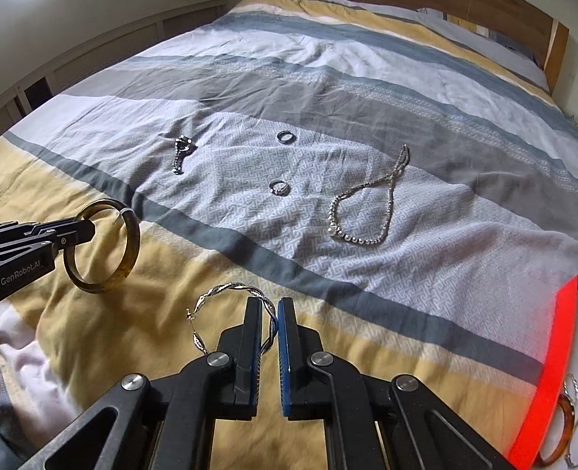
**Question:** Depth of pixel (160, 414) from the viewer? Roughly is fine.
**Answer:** 2 inches

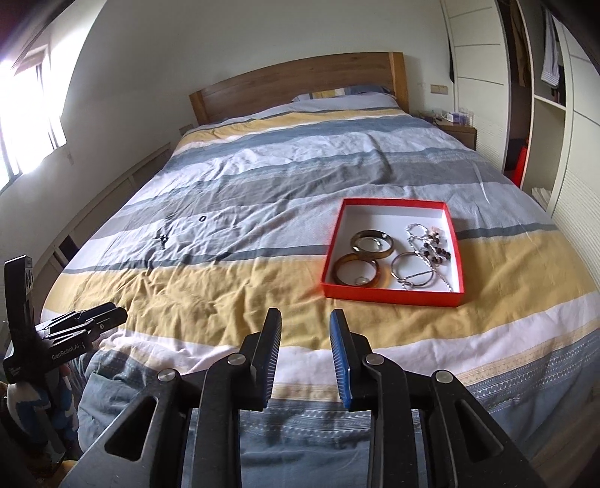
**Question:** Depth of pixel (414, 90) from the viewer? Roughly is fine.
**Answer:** 56 inches

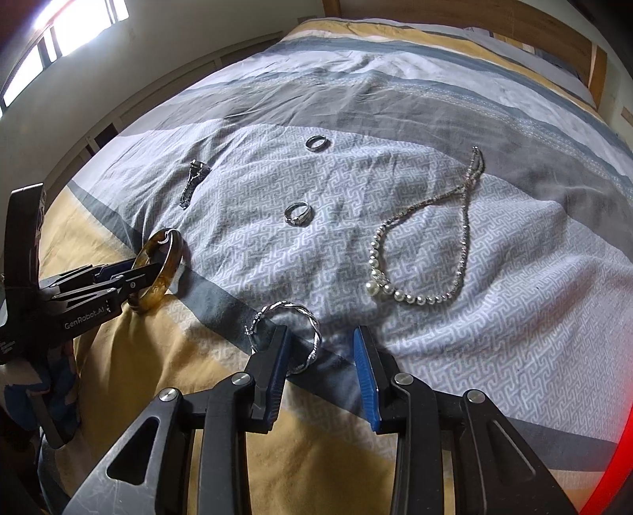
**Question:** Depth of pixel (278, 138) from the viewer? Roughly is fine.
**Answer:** 9 inches

